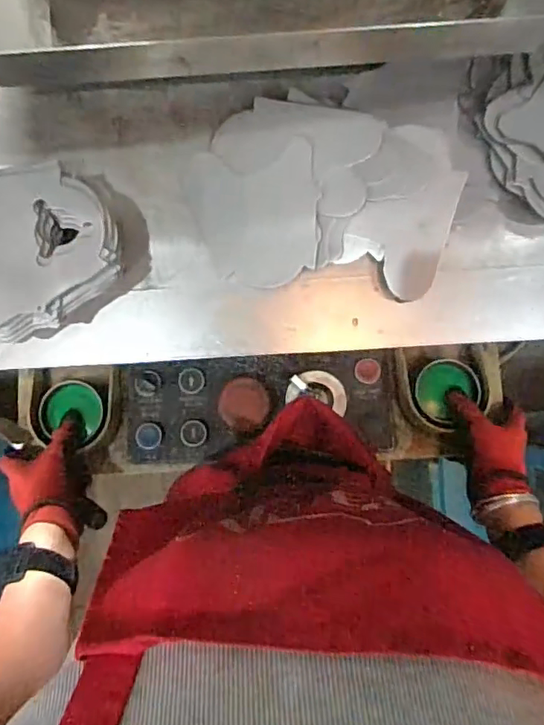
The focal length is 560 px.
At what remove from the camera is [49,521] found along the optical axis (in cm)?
50.2

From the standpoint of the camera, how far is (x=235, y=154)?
1.784 ft

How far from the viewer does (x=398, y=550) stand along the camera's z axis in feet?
0.88

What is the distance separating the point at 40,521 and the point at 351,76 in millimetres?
513

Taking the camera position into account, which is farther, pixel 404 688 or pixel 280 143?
pixel 280 143

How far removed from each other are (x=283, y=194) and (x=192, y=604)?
1.314ft

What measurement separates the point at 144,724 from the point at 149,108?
52.6cm

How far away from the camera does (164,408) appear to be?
627mm

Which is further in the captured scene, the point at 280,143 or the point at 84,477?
the point at 84,477

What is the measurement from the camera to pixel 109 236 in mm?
486

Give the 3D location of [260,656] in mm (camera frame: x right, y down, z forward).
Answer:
(-5, 118, 223)

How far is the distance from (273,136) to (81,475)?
39.6 cm

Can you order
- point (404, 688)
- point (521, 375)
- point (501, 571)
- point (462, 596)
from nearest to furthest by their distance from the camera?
point (404, 688) → point (462, 596) → point (501, 571) → point (521, 375)

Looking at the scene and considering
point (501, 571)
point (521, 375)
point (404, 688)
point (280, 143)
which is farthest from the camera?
point (521, 375)

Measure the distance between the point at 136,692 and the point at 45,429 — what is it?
43.6cm

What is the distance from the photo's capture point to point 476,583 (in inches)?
9.99

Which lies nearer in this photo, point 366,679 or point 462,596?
point 366,679

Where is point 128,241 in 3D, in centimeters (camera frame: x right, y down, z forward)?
(-14.4, -12.1, 56.0)

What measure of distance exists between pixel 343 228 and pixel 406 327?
0.379 ft

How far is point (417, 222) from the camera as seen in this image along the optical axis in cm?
53.0

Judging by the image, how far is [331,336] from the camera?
563 mm

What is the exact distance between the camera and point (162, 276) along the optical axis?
561 millimetres

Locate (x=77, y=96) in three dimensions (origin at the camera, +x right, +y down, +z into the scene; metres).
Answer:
(-0.191, -0.261, 0.552)
